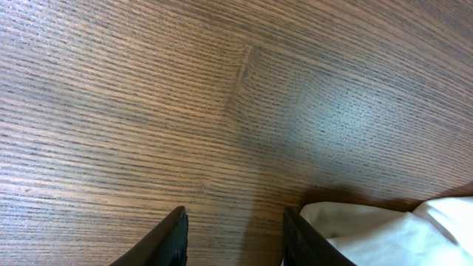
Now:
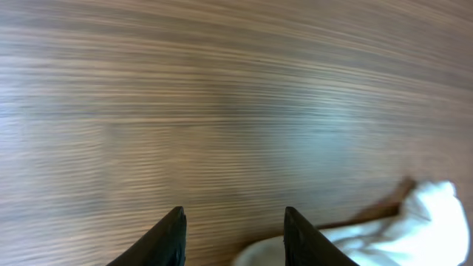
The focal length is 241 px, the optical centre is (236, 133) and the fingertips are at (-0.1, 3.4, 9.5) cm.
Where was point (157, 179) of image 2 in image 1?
[279, 123]
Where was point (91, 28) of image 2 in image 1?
out of view
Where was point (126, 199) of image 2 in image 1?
[244, 135]
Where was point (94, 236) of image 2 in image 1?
[204, 162]
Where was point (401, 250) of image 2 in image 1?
out of view
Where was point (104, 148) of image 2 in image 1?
[243, 71]
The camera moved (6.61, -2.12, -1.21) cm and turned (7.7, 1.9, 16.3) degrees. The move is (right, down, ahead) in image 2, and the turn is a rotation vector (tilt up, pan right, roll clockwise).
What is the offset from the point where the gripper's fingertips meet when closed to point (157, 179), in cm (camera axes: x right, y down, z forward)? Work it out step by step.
Match in image 1: (279, 123)
Lens distortion: small
Without the rotation = (279, 123) rotated by (-7.7, -1.9, -16.3) degrees = (271, 144)
Disparity in x = 271 - 157 = 114 px
Pixels from centre = 271 - 236 = 35 px
Depth = (focal length * move right - pixels from centre * move ahead) / disparity = (241 * 6.61 - 35 * (-1.21)) / 114 = (1593.01 - (-42.35)) / 114 = 1635.36 / 114 = 14.3 cm
Right of the camera = (x - centre x) * depth / focal length = (157 - 236) * 14.3 / 241 = -4.7 cm
Down from the camera = (y - centre y) * depth / focal length = (179 - 133) * 14.3 / 241 = 2.7 cm
From the fingertips = (right, down, depth) - fingertips = (-4.7, 2.7, 14.3) - (-0.1, 3.4, 9.5) = (-4.6, -0.7, 4.8) cm
If I closed now, would that point be between the fingertips? no
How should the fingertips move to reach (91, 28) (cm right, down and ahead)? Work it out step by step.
Match in image 1: out of view, so can't triangulate
Depth ~ 12.3 cm
Right of the camera ~ -7.5 cm
Down from the camera ~ -5.5 cm
From the fingertips = (right, down, depth) - fingertips = (-7.5, -5.5, 12.3) - (-0.1, 3.4, 9.5) = (-7.4, -8.9, 2.8) cm
If I closed now, would that point be between the fingertips? no
